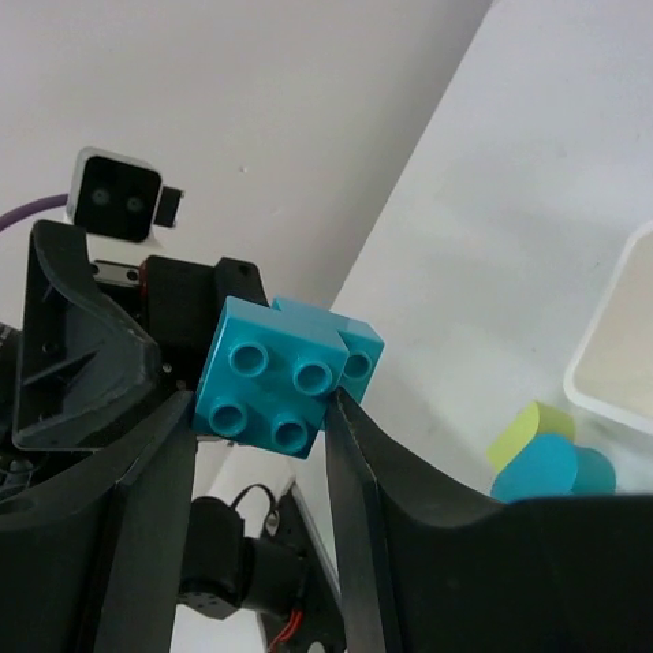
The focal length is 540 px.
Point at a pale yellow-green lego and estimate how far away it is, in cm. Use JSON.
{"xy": [538, 420], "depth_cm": 30.8}
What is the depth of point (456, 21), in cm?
66.3
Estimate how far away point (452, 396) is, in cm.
42.7
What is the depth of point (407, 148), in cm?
70.8
